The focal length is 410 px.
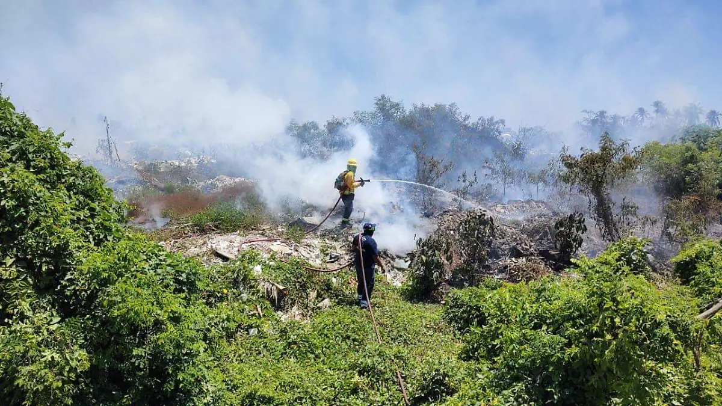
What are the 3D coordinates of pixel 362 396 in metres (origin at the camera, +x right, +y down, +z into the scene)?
(0.02, 2.34, 5.00)

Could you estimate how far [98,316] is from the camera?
414 cm

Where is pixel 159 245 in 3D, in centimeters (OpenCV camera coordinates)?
(-290, 61, 595)

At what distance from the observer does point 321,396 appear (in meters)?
4.88

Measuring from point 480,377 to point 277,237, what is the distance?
7229mm

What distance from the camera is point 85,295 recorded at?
14.1 feet

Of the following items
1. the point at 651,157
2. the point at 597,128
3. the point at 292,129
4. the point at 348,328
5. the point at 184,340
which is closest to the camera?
the point at 184,340

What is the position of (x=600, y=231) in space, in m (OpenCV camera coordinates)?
(7.49, 0.90, 12.99)

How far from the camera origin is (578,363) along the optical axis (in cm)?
395

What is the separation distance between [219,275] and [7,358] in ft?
13.1

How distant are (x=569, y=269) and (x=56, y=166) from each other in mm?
6423

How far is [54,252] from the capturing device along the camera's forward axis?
14.4 ft

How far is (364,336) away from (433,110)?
20177 millimetres

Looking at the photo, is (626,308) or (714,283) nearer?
(626,308)

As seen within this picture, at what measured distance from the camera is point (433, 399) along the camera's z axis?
4.86 metres

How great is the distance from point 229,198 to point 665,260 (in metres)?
13.9

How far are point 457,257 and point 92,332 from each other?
7535 mm

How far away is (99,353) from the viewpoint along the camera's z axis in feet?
13.3

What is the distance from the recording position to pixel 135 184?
19.8 metres

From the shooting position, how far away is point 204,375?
4625mm

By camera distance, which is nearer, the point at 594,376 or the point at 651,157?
the point at 594,376

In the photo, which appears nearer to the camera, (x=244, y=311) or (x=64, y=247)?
(x=64, y=247)

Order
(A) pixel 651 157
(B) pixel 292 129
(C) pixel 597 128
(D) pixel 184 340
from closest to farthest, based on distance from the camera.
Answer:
(D) pixel 184 340 → (A) pixel 651 157 → (B) pixel 292 129 → (C) pixel 597 128
